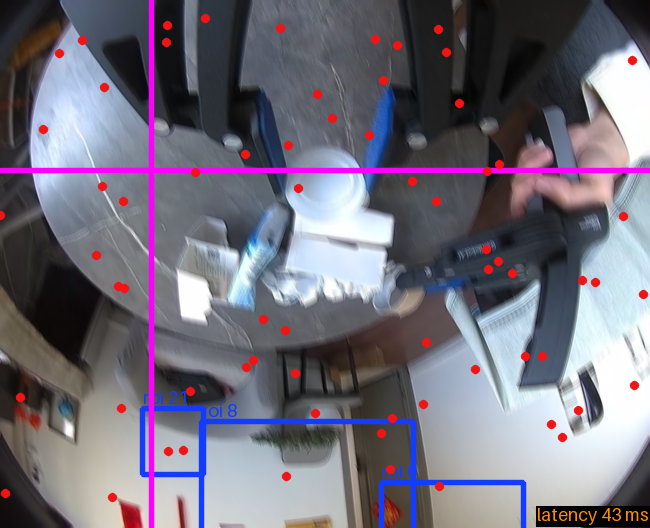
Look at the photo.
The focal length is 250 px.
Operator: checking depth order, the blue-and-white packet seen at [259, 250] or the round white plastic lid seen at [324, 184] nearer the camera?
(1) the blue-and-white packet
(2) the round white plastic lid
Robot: (2)
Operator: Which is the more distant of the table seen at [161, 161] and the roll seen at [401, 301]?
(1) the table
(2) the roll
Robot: (2)
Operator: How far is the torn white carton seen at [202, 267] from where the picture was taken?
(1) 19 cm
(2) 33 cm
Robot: (1)
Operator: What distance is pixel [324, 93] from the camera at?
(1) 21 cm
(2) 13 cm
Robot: (2)
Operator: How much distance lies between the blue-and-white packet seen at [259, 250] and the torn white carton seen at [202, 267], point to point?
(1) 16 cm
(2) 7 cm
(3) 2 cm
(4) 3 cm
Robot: (2)
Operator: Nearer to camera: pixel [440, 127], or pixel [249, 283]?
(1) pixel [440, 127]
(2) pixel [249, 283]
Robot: (1)
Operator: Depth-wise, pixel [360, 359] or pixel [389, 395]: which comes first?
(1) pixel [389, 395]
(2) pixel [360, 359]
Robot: (2)
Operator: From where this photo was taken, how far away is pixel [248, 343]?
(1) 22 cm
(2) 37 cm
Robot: (2)
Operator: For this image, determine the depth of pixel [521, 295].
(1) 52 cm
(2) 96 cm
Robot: (1)
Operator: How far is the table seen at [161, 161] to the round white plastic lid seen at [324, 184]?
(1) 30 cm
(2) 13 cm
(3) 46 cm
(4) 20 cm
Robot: (2)
